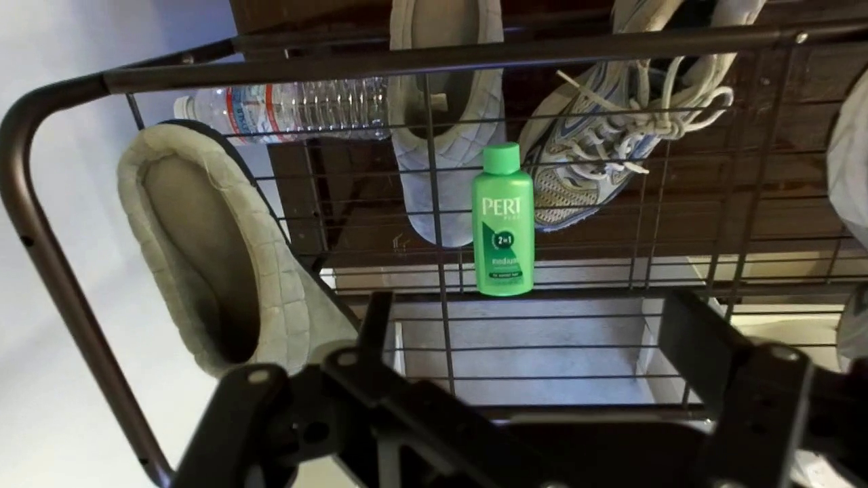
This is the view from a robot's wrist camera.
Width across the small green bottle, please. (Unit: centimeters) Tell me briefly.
3.8 centimetres, roughly.
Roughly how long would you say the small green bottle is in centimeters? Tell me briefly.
About 9.9 centimetres.
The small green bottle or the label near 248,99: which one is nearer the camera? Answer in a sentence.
The small green bottle is closer.
